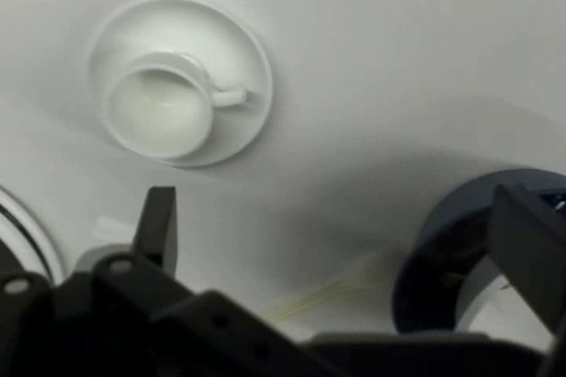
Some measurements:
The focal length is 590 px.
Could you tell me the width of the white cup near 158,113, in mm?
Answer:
In reality, the white cup near 158,113 is 70 millimeters wide.
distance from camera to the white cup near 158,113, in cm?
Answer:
The range from the camera to the white cup near 158,113 is 37.3 centimeters.
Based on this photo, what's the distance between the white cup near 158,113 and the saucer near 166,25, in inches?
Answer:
The white cup near 158,113 and the saucer near 166,25 are 2.2 inches apart.
